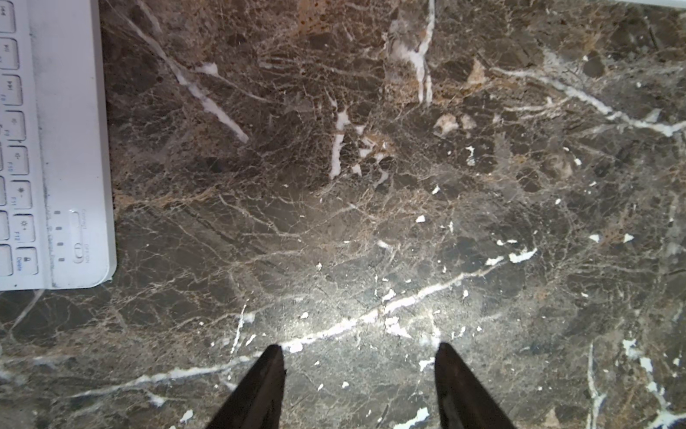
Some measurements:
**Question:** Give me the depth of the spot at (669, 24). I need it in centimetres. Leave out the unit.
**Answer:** 18.5

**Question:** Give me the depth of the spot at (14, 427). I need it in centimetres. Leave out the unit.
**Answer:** 19.1

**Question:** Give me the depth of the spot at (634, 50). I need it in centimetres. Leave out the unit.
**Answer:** 18.6

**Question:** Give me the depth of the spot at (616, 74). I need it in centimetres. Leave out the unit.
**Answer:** 18.7

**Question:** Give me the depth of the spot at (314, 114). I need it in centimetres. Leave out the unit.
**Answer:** 17.5

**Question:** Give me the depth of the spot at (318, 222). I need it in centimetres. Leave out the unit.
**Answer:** 18.6

